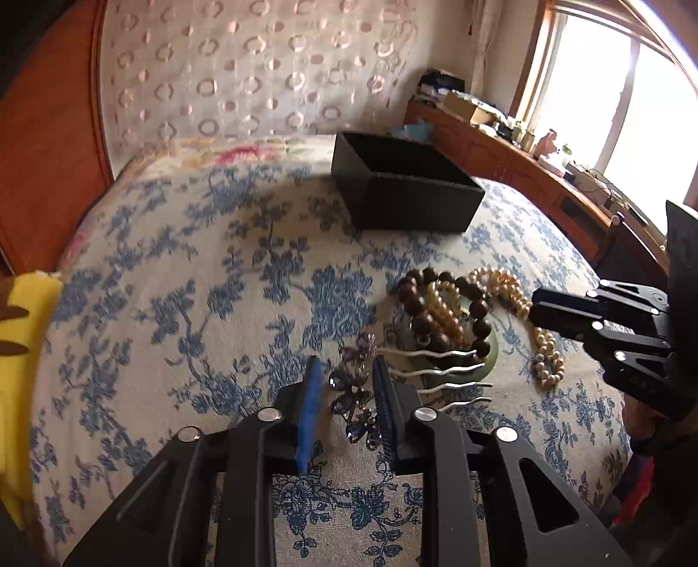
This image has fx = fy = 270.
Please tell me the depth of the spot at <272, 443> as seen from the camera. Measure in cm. 6.8 cm
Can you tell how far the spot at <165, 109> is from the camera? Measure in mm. 1214 mm
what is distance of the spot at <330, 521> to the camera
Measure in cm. 9.4 cm
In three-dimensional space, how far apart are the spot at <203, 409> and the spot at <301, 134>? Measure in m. 2.183 m
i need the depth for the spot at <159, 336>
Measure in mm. 138 mm
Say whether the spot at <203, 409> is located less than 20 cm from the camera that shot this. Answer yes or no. yes
